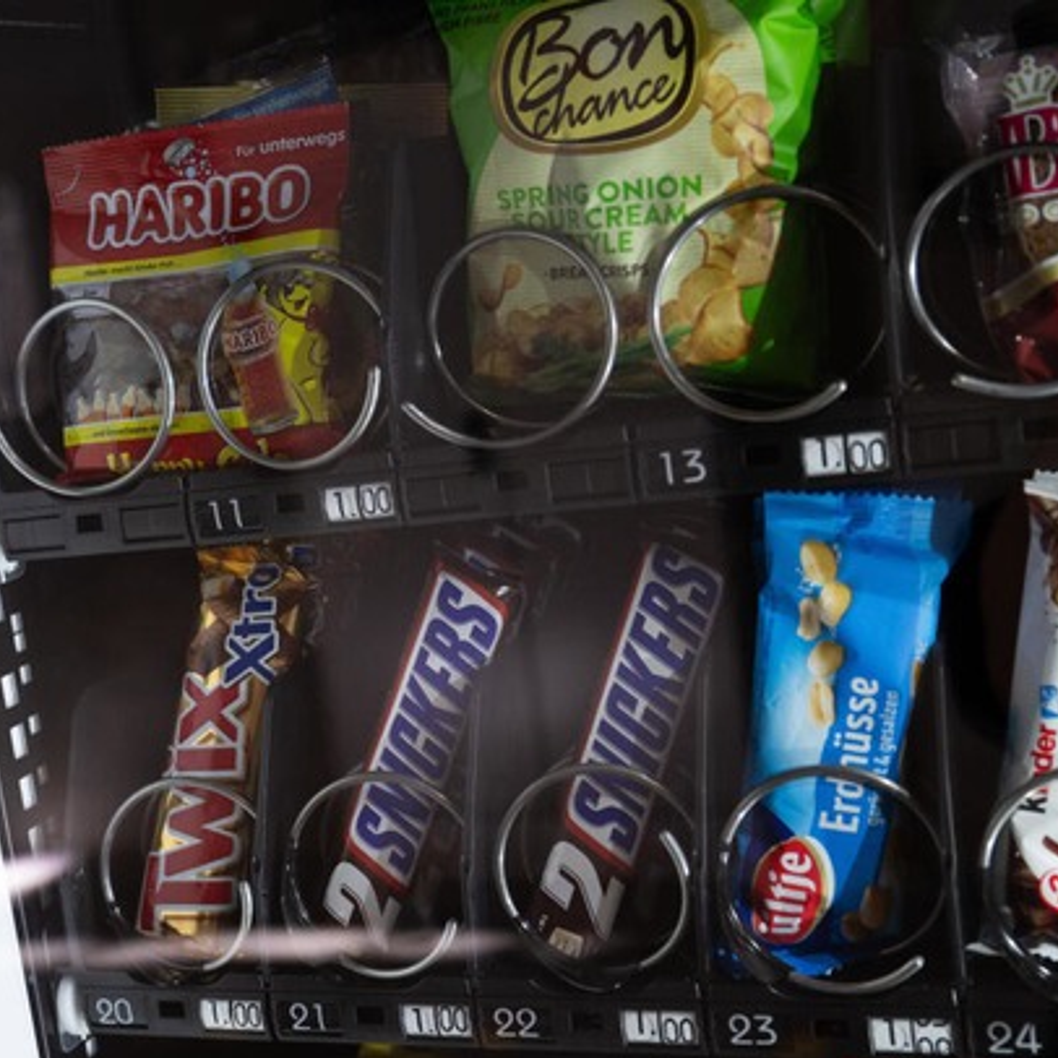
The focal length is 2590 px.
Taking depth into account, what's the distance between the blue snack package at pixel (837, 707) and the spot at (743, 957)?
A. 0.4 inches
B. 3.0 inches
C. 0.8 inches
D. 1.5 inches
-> B
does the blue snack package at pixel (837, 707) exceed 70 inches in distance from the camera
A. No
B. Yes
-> A
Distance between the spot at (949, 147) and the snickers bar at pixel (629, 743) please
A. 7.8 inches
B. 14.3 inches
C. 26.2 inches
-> A
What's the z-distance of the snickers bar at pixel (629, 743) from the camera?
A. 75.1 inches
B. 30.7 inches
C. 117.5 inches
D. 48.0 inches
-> B
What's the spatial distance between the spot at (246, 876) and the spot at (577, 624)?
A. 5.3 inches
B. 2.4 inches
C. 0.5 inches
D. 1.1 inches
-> A
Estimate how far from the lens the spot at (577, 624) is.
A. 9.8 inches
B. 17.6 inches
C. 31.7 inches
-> C
